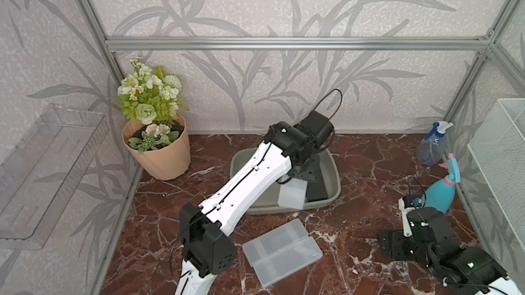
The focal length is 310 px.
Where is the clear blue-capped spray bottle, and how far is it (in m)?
(430, 151), 1.164 m
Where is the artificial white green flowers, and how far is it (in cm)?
(149, 99), 92.4 cm
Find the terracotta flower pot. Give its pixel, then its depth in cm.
(171, 159), 95.9 cm
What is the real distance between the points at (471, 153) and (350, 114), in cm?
45.6
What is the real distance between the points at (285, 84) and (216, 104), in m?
0.27
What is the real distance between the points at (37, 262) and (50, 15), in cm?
60.1
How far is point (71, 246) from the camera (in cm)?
84.2
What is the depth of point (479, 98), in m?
1.06
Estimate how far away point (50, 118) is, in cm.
76.6
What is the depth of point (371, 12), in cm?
92.0
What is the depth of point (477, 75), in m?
1.03
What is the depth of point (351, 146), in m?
1.19
